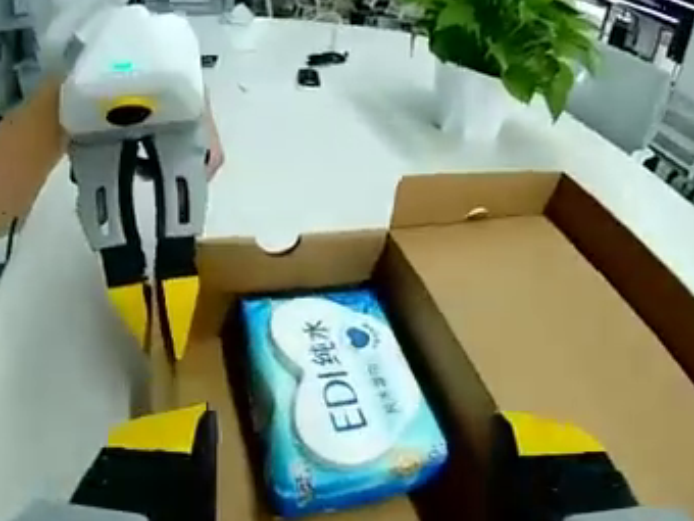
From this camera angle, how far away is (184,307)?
22.7 centimetres

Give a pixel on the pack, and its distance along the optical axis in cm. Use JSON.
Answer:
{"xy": [341, 399], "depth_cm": 21.6}

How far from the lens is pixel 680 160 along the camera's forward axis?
232.2 cm

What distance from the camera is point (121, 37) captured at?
148mm

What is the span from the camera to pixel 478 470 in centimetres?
19.9

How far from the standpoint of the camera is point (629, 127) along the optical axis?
1.426 metres

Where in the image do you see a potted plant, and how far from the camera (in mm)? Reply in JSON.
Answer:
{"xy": [499, 31], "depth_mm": 569}

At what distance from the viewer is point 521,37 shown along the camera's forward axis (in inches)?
22.19

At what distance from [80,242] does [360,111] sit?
21.39 inches

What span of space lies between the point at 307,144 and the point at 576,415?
1.670 ft

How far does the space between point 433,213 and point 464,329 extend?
98mm

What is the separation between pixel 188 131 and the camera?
213 millimetres

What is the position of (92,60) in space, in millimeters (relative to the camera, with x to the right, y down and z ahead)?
(-107, -82, 143)

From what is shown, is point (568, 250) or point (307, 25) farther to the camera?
point (307, 25)

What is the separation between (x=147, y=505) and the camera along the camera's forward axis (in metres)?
0.061

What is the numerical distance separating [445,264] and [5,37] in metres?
2.815

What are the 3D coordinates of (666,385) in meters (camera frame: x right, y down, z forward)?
(0.192, 0.080, 0.200)

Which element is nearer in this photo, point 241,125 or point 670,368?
point 670,368

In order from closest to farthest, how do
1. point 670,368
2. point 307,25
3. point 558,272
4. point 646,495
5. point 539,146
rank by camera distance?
point 646,495
point 670,368
point 558,272
point 539,146
point 307,25
